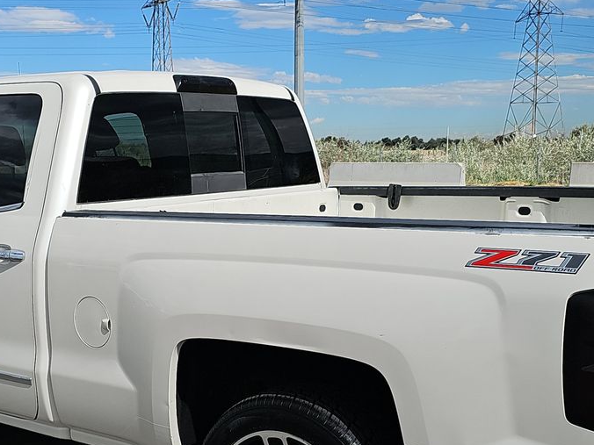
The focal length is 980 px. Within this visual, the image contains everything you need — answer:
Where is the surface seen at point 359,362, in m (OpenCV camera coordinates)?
(0.20, 0.44, 3.06)

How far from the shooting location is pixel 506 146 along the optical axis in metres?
31.8

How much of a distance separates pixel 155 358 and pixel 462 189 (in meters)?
2.10

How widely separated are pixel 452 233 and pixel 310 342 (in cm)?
59

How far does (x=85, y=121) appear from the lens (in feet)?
13.4

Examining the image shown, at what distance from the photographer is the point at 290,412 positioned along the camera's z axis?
10.3 ft

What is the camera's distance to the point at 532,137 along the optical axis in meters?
32.6

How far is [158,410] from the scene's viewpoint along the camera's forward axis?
3.56 meters

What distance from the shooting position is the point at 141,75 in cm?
451

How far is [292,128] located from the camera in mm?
5315

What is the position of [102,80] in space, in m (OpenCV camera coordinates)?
(-0.84, -0.61, 4.26)

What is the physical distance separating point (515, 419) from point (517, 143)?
2994cm

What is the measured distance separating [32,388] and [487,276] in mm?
2131

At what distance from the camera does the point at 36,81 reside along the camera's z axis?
13.9 feet

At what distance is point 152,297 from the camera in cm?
350

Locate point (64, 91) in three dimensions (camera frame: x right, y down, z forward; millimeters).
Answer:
(-968, -540, 4114)

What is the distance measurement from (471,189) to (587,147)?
24852 mm
